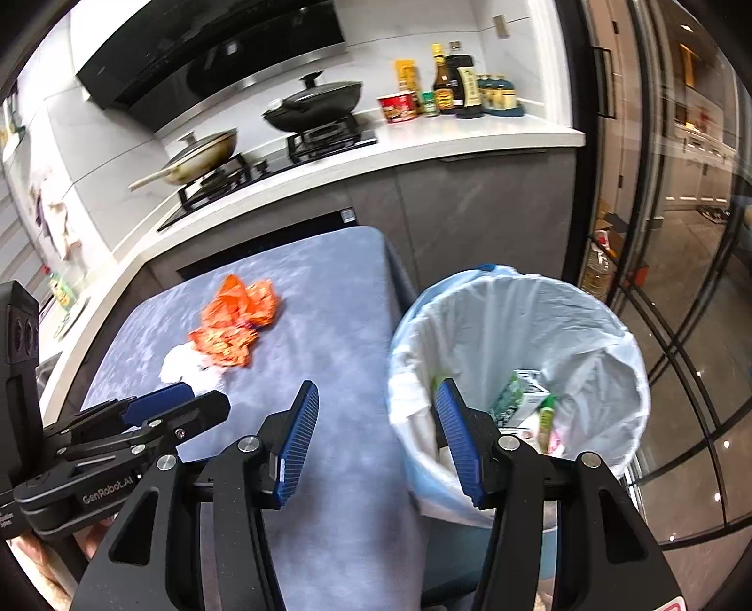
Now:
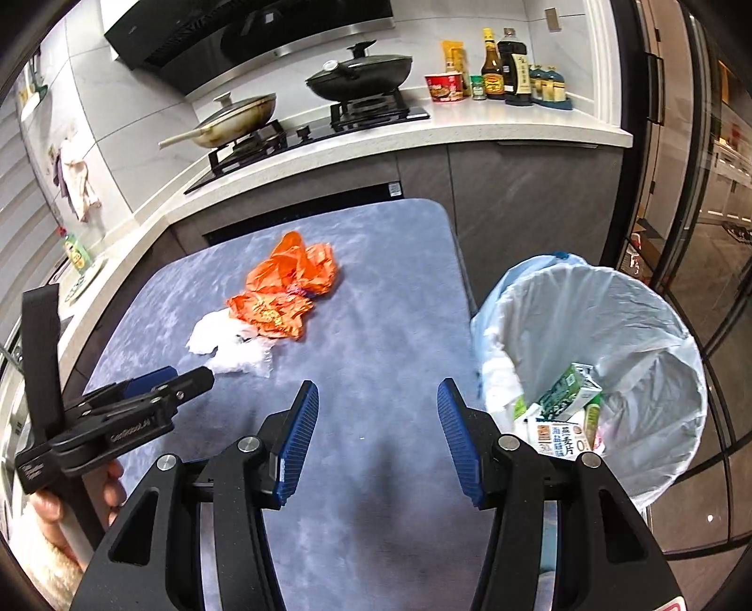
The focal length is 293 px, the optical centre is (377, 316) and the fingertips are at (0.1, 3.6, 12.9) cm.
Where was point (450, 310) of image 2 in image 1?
[371, 333]
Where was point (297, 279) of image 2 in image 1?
[241, 314]
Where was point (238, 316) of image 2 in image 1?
[197, 348]
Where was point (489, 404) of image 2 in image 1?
[391, 417]
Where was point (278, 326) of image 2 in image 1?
[226, 356]
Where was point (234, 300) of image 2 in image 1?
[192, 335]
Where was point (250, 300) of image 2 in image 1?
[203, 334]
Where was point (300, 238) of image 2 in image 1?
[239, 279]
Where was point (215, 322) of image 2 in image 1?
[180, 355]
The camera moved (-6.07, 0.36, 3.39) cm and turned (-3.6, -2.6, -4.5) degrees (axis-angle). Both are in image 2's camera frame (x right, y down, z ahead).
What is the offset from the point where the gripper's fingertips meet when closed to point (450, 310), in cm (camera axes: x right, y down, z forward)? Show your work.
In image 1: (371, 333)
Lens distortion: small
With the camera's turn undone = (371, 333) rotated by (3.6, 2.6, 4.5) degrees = (384, 315)
Disparity in x = 384 - 450 = -66 px
Pixels from centre = 384 - 377 = 7 px
Depth = (focal length × move right - pixels from centre × move ahead) / disparity = (293 × (-6.07) - 7 × 3.39) / (-66) = (-1778.51 - 23.73) / (-66) = -1802.24 / (-66) = 27.3 cm
Right of the camera ≈ 7.0 cm
Down from the camera ≈ -0.5 cm
From the fingertips = (right, down, depth) - fingertips = (7.0, -0.5, 27.3) - (0.1, 3.6, 12.9) = (6.9, -4.1, 14.4) cm
Is that point where the fingertips would close? no
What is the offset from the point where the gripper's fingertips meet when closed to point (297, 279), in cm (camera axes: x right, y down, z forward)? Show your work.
In image 1: (241, 314)
Lens distortion: too large to triangulate
Depth by eye ≈ 28.3 cm
Right of the camera ≈ -8.0 cm
Down from the camera ≈ -3.7 cm
From the fingertips = (right, down, depth) - fingertips = (-8.0, -3.7, 28.3) - (0.1, 3.6, 12.9) = (-8.1, -7.3, 15.4) cm
Is that point where the fingertips would close? no
